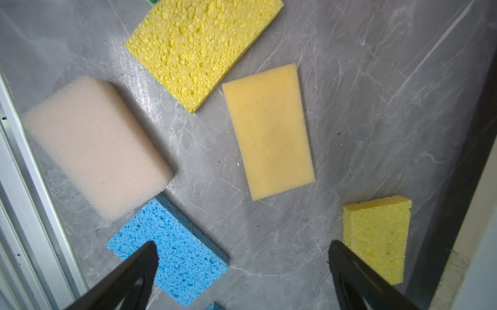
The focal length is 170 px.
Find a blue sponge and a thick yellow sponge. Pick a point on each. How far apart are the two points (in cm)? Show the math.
Blue sponge: pixel (194, 263), depth ≈ 20.5 cm
Thick yellow sponge: pixel (375, 220), depth ≈ 21.7 cm
Gap in the image plane ≈ 22.6 cm
Depth gap = 21.7 - 20.5 = 1.2 cm
Total distance = √(gap in the image plane² + depth gap²) = √(22.6² + 1.2²) = 22.6 cm
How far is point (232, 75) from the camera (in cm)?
17.8
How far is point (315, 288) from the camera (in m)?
0.252
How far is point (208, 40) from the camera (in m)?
0.154
